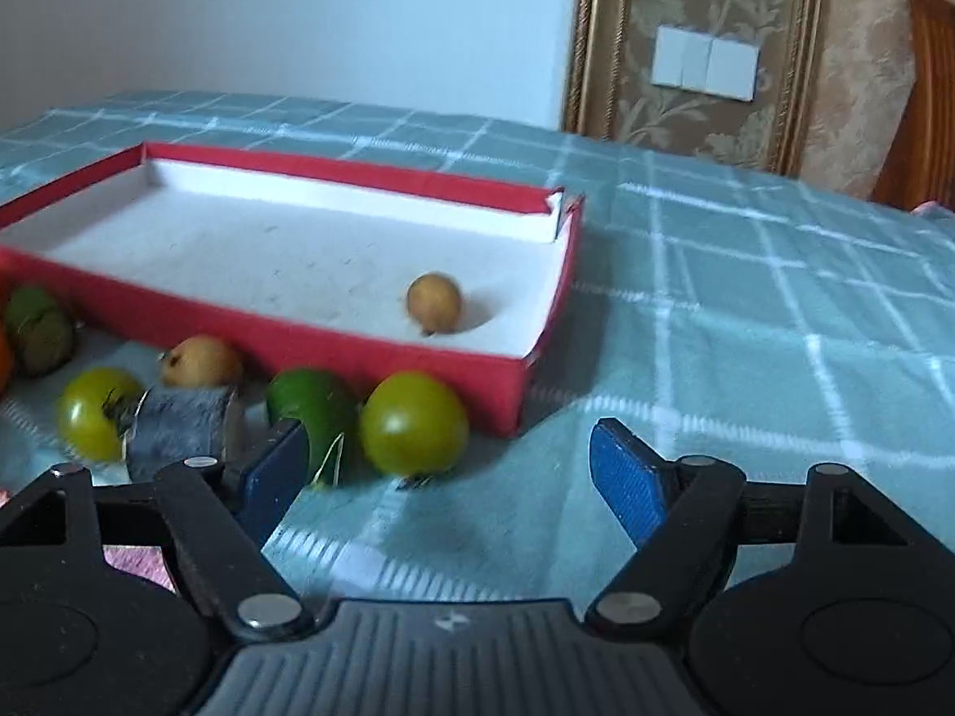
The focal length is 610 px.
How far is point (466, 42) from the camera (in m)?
0.897
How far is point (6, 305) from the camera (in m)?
0.233
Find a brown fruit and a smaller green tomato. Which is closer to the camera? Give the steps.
Brown fruit: at (436, 305), depth ≈ 26.6 cm
Smaller green tomato: at (413, 419), depth ≈ 18.3 cm
Comparison: 18.3 < 26.6
Answer: smaller green tomato
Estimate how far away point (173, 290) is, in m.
0.287
